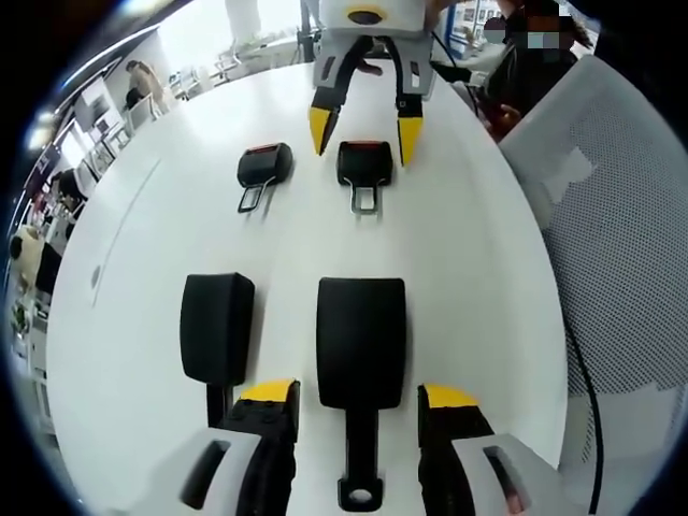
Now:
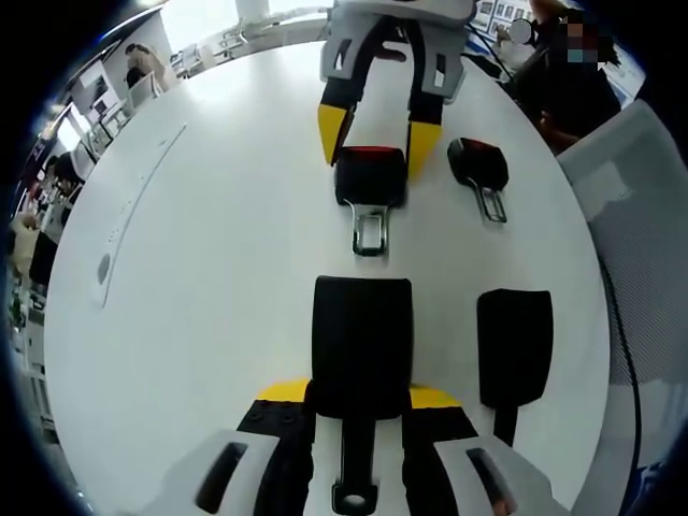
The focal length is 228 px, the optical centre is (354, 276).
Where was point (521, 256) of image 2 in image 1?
[403, 247]
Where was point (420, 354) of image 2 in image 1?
[268, 337]
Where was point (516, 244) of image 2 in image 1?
[398, 235]
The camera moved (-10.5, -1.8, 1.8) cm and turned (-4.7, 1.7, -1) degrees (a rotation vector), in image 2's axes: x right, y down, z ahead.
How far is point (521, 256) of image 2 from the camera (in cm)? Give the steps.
Match in image 1: (403, 247)
Lens distortion: too large to triangulate
Depth ≈ 15.0 cm
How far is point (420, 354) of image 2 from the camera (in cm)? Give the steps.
Match in image 1: (268, 337)
Lens distortion: too large to triangulate
Depth ≈ 13.0 cm
